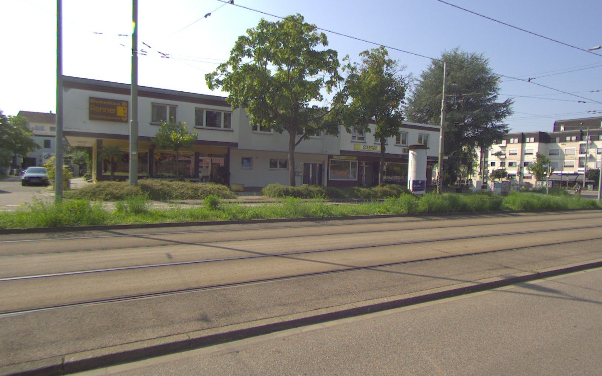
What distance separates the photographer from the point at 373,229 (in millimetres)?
10767

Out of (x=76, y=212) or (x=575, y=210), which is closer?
(x=76, y=212)

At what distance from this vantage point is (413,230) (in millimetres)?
10743

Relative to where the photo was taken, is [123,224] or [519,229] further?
[519,229]

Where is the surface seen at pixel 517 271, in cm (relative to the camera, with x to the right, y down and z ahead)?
(378, 139, 656)

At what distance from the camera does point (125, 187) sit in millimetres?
18436

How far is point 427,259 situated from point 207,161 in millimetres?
25412

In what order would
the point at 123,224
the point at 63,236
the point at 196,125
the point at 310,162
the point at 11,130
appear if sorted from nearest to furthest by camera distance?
the point at 63,236, the point at 123,224, the point at 196,125, the point at 310,162, the point at 11,130

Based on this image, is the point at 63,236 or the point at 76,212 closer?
the point at 63,236

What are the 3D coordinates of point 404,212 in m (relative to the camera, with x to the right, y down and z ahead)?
(4.05, 0.91, 14.49)

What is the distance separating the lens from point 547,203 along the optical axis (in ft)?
66.4

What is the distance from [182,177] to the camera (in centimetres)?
2496

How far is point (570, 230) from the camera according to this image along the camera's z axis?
12020mm

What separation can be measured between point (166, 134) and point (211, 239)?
678 inches

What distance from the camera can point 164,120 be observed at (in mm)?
26128

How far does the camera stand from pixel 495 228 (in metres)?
11.8

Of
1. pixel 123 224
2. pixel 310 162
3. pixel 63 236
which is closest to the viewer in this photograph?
pixel 63 236

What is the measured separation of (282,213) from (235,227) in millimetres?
2151

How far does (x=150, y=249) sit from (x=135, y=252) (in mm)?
287

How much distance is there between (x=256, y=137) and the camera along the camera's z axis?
29.8 metres

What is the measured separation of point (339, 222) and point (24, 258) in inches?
329

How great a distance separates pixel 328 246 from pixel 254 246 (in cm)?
165

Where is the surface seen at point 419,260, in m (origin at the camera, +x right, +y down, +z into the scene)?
(2.27, 1.33, 7.11)
